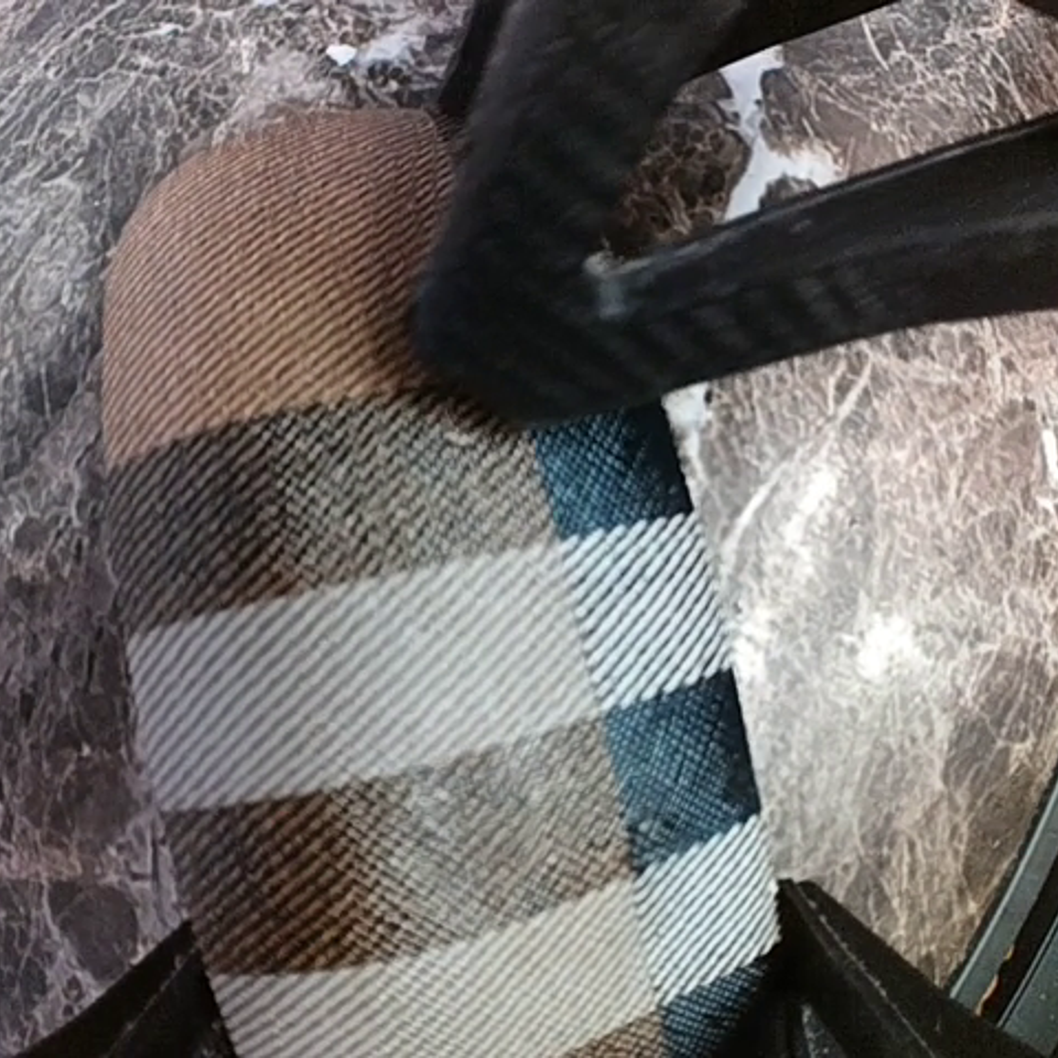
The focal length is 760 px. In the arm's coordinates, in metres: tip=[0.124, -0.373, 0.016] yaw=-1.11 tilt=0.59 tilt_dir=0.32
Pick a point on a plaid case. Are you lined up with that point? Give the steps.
Plaid case: pixel (441, 728)
Where the gripper would land: (517, 933)
Offset right in the picture ≈ -0.010 m
Offset up in the picture ≈ 0.032 m
Picture right, in the arm's axes = (cos(yaw), sin(yaw)) = (cos(-1.11), sin(-1.11)) = (0.445, -0.896)
Picture up, in the arm's axes = (-sin(yaw), cos(yaw)) = (0.896, 0.445)
Move = offset right · picture right + offset up · picture up = -0.010 · (0.445, -0.896) + 0.032 · (0.896, 0.445) = (0.024, 0.023) m
Target = tip + move = (0.124, -0.373) + (0.024, 0.023) = (0.148, -0.350) m
Length of the move = √(0.024² + 0.023²) = 0.033 m
Lined up (within 0.02 m)? 0.033 ≥ 0.02, so no
